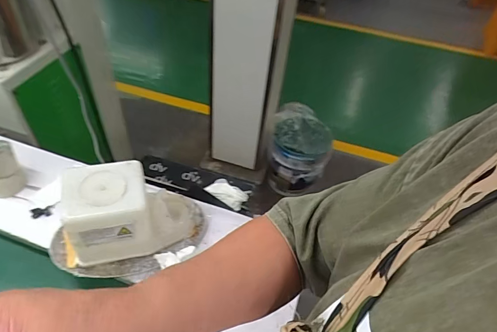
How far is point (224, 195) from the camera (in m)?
0.994
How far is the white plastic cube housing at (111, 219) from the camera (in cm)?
70.0
